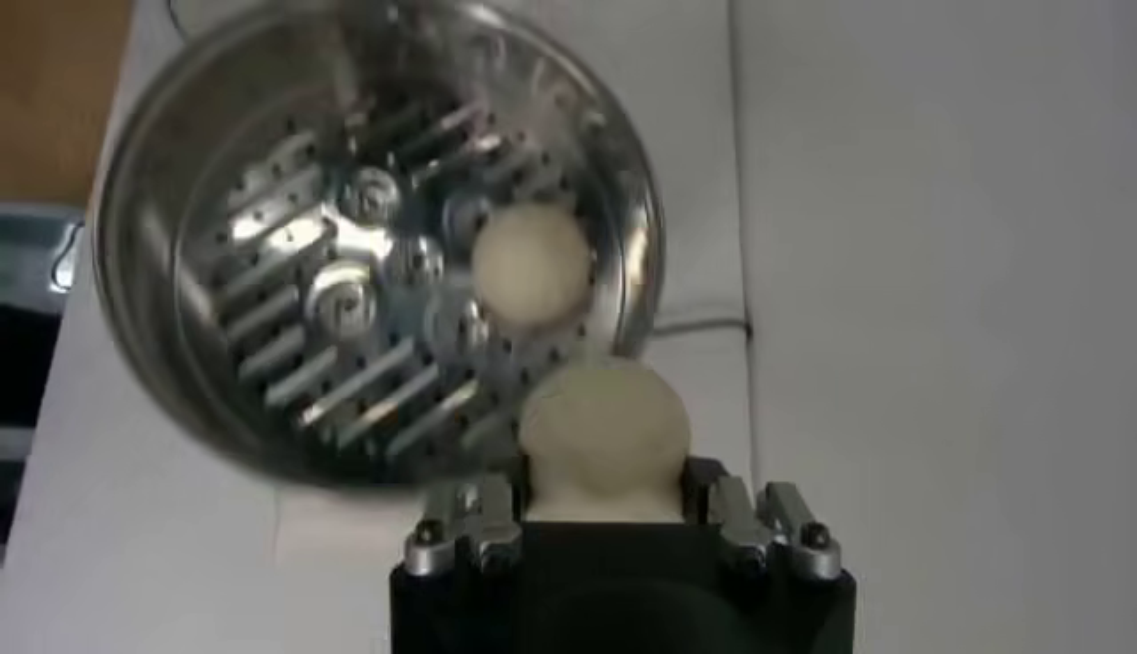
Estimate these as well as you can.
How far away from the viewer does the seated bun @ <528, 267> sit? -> ~0.358 m.
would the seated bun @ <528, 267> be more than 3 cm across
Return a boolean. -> True
